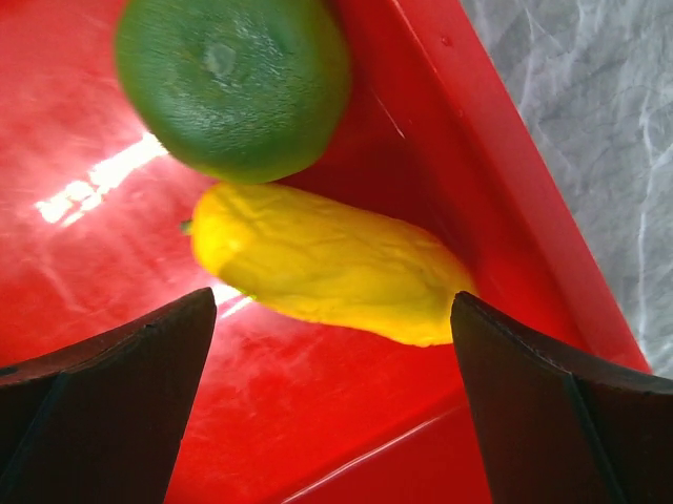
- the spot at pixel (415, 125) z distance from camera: 17cm
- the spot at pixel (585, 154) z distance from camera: 18cm
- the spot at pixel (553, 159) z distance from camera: 18cm
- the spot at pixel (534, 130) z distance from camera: 18cm
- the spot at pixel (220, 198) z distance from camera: 15cm
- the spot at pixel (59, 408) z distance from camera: 7cm
